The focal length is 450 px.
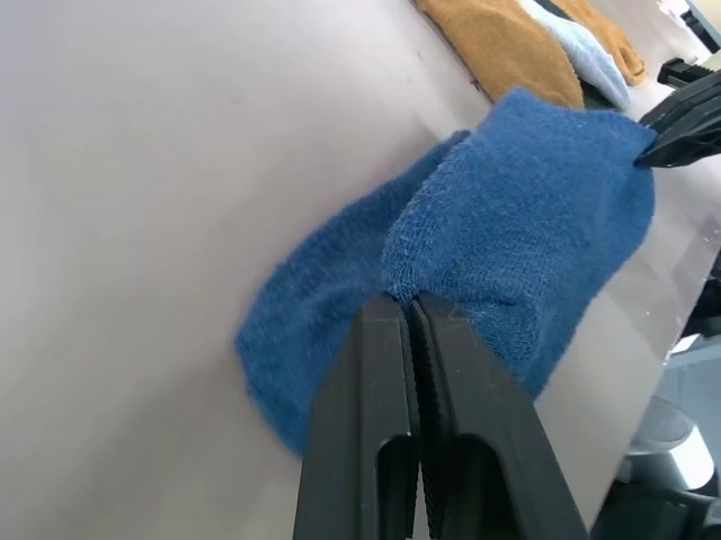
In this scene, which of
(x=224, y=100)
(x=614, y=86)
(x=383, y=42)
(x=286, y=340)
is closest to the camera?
(x=286, y=340)

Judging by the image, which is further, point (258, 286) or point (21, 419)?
point (258, 286)

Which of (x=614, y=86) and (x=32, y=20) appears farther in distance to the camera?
(x=614, y=86)

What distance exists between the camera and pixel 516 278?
0.116 m

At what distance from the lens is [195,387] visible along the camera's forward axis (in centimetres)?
11.0

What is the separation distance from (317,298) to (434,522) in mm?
74

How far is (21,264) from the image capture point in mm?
105

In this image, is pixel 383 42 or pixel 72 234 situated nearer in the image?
pixel 72 234

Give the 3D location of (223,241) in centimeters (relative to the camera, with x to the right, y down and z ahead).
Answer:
(-4.1, -1.0, 13.2)

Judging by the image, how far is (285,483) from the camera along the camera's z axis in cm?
11.0

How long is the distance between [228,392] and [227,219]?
0.053 m

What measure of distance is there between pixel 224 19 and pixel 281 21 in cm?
2.7

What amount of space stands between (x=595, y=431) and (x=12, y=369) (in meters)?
0.192

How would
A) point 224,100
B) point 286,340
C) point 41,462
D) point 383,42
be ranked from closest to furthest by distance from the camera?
point 41,462, point 286,340, point 224,100, point 383,42

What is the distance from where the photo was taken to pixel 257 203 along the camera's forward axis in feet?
0.471

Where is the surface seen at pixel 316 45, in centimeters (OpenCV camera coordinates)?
(-2.0, -10.4, 19.5)

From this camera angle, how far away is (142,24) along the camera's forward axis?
0.504 feet

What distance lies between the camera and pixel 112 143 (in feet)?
0.422

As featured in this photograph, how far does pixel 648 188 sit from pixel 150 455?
212 millimetres

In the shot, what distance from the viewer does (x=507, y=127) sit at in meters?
0.152

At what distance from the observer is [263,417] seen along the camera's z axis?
0.114 metres

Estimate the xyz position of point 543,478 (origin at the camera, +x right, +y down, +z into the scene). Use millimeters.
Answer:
(23, 26, 55)

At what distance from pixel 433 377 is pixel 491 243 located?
6.3 cm
